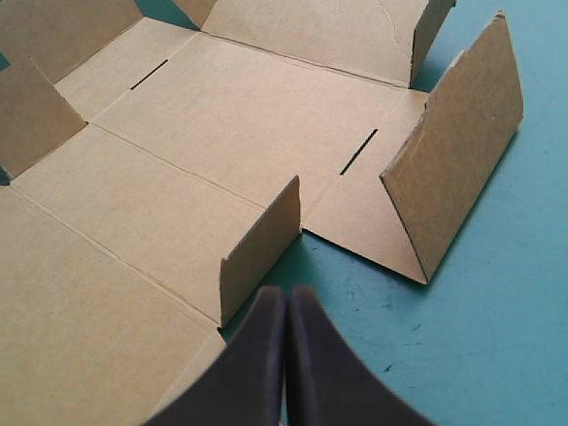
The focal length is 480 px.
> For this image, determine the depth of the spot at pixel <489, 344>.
0.295 meters, roughly.
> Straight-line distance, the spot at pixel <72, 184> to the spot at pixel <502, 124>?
Best guess: 0.368 meters.
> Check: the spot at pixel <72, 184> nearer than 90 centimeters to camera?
yes
